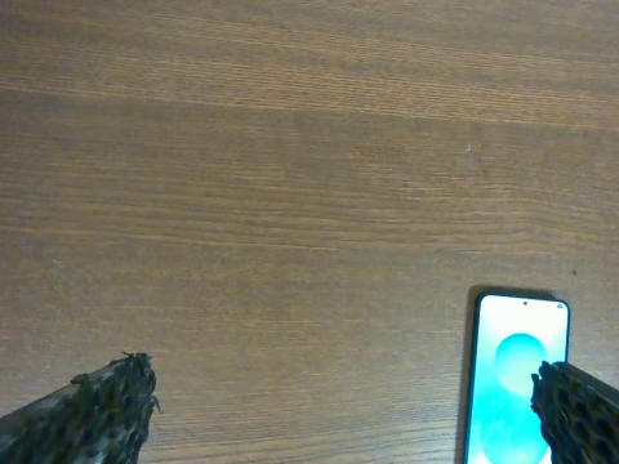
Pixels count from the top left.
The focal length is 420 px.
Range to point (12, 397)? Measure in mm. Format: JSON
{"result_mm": 300}

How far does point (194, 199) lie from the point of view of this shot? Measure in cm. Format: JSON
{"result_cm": 31.6}

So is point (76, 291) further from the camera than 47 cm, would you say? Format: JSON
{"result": false}

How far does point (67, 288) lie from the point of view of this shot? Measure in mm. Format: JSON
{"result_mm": 307}

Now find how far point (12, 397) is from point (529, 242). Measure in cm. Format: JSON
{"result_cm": 39.1}

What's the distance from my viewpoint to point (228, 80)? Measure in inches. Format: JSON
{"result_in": 12.8}

